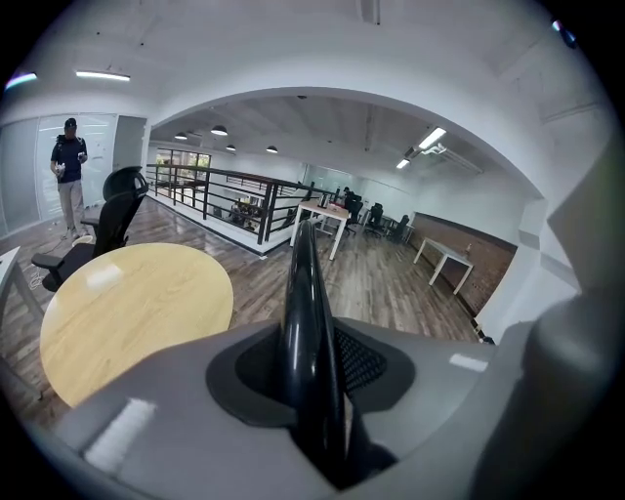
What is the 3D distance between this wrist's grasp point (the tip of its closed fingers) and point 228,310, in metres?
0.315

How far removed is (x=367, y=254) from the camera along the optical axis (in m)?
3.084

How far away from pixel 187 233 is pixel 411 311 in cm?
341.6

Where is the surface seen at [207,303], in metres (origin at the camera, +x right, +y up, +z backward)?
(-0.255, -0.136, -0.319)

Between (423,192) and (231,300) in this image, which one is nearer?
(231,300)

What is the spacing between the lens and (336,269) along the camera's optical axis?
7.104 feet

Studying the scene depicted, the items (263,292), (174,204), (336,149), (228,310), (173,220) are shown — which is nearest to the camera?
(228,310)

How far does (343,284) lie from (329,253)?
87.6 cm

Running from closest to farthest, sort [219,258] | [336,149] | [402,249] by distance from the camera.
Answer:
[219,258] → [402,249] → [336,149]

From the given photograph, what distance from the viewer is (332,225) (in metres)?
4.473

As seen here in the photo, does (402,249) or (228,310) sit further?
(402,249)

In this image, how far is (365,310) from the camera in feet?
4.881

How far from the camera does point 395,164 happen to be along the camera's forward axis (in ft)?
15.221

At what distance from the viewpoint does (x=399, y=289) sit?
2.037 metres

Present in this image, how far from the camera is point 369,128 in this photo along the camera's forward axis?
11.702 feet

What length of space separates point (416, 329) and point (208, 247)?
9.079 ft

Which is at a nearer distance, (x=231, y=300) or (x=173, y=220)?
(x=231, y=300)

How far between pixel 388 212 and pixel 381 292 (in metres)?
4.298

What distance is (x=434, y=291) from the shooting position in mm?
2237

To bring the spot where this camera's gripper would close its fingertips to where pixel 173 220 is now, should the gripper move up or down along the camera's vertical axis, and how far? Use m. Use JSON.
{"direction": "up", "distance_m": 0.611}

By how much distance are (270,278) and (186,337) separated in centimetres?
137.8

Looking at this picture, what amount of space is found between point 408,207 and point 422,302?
14.393 ft

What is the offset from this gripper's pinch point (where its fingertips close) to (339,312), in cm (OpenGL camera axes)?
(29.2, -57.3, -125.8)

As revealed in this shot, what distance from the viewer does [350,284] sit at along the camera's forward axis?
1.868 m

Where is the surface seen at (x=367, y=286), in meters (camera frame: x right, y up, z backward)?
(0.814, -0.517, -1.929)

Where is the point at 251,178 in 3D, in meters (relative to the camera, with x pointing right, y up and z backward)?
(-0.753, 0.939, -1.766)

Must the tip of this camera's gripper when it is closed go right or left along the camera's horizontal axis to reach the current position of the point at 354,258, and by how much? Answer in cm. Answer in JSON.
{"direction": "right", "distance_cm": 84.1}
